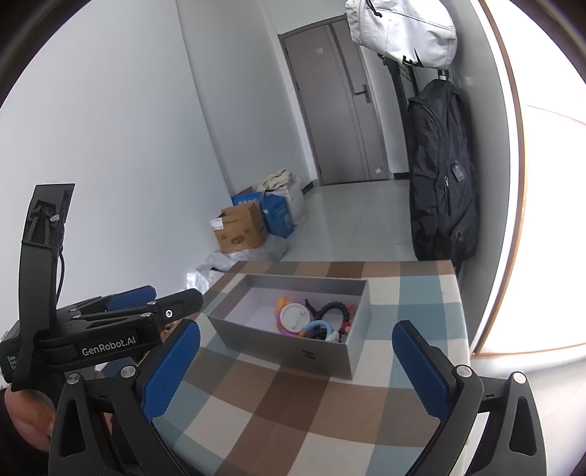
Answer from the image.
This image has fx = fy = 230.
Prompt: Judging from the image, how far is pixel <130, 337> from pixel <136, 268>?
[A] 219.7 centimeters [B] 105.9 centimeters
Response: B

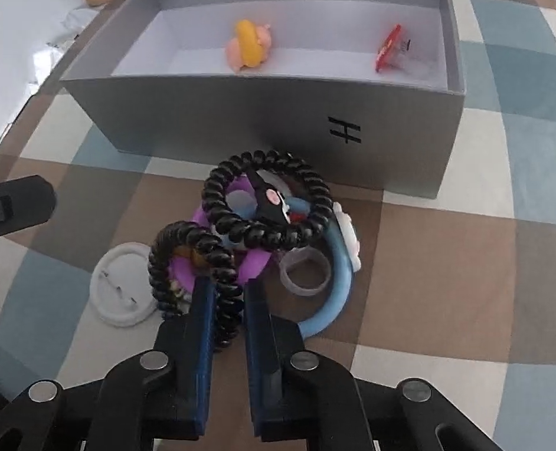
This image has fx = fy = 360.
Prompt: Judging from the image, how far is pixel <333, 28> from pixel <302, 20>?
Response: 1.9 centimeters

